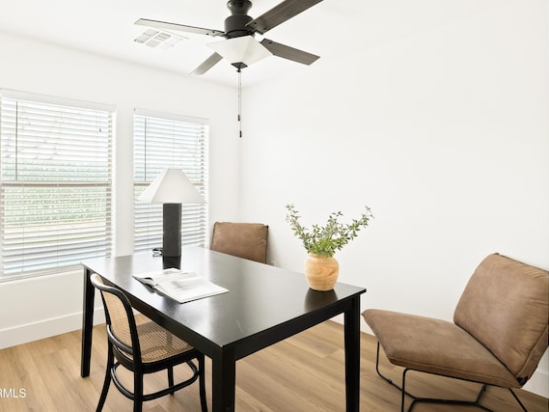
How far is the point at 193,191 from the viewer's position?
2450 millimetres

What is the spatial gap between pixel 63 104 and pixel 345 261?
2.99 metres

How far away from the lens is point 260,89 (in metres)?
4.16

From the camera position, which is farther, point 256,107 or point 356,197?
point 256,107

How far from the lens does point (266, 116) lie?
161 inches

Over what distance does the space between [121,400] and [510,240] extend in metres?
2.78

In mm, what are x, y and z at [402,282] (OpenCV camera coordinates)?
(1097, 652, 2949)

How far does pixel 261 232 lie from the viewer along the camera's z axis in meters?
3.96

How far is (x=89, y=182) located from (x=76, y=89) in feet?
2.82

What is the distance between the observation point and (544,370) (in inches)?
89.4

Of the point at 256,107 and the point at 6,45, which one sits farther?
the point at 256,107

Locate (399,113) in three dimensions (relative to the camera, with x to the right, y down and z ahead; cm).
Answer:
(106, -79, 292)

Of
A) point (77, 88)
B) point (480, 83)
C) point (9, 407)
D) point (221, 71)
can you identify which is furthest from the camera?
point (221, 71)

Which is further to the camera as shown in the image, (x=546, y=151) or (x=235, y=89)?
(x=235, y=89)

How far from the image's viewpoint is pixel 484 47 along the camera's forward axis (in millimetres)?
2450

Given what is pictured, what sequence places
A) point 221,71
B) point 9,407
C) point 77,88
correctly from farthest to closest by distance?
point 221,71
point 77,88
point 9,407

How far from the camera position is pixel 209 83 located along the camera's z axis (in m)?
4.06

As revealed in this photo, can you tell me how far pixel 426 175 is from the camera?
9.09 ft

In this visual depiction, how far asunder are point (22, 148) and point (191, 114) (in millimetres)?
1703

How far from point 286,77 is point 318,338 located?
2.76 metres

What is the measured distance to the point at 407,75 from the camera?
2859mm

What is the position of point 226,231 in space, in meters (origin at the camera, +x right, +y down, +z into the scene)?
(-0.57, 0.29, 4.00)

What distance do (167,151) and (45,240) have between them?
1487mm
